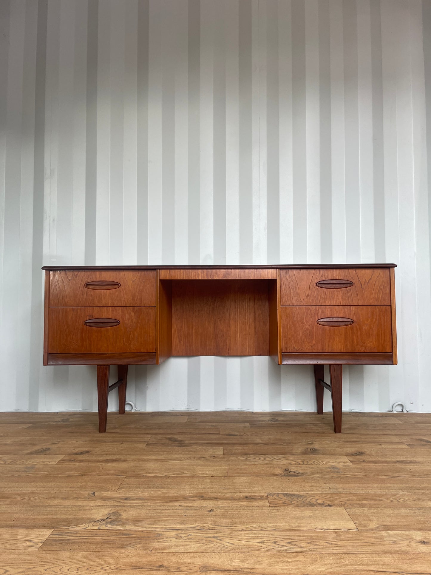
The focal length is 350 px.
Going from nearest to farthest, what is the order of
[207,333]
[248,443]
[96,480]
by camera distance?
[96,480]
[248,443]
[207,333]

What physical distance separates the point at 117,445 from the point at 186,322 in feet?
2.29

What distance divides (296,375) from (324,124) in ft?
4.60

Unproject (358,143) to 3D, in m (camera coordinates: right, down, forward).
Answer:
(0.79, -0.80, 1.94)

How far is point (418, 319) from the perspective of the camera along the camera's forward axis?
6.23 ft

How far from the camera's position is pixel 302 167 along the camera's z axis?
1938 mm

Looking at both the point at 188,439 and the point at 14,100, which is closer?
the point at 188,439

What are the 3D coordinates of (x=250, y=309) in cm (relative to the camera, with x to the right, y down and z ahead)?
(19, 12, 188)

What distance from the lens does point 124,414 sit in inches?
72.9

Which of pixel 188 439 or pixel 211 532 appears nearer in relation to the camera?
pixel 211 532

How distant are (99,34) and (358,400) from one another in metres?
2.52

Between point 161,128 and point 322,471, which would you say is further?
point 161,128

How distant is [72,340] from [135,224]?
0.77m

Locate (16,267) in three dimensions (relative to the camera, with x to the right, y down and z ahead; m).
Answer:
(-1.13, -0.11, 1.98)

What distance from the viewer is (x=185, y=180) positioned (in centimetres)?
196

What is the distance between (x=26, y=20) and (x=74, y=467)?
7.80ft

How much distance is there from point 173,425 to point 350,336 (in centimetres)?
91

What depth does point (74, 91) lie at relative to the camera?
1998 millimetres

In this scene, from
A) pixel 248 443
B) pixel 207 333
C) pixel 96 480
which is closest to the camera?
pixel 96 480

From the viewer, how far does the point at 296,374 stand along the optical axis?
1.90m

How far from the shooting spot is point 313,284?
1467mm

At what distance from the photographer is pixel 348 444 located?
139 centimetres

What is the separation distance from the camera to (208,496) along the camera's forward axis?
3.21 feet
